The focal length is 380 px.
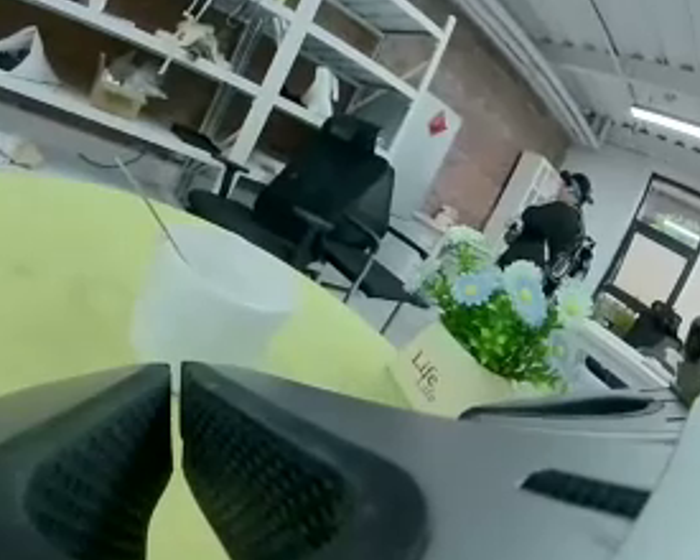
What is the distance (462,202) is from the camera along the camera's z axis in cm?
482.3

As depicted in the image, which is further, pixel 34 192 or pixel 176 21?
pixel 176 21

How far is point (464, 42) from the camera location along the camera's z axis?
3646 millimetres

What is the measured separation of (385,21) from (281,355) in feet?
9.700

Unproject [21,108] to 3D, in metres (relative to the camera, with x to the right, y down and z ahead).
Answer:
(-1.928, -0.997, 1.589)

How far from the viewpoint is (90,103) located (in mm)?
1432

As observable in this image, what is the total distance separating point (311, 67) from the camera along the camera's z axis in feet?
8.625

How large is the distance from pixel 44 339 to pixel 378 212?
94.20 inches

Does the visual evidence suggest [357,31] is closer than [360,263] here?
No

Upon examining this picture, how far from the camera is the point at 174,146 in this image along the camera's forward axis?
5.796 feet

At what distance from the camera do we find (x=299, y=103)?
228.2cm

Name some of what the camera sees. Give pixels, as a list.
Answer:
- cup (225, 288)

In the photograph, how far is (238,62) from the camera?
2.282 metres

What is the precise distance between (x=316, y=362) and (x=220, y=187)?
1.690 m

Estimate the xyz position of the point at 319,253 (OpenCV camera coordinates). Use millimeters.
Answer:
(-141, -125, 1923)

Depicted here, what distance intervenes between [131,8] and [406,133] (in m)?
2.043

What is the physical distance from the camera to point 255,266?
295 mm

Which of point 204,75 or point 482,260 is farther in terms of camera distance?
point 204,75
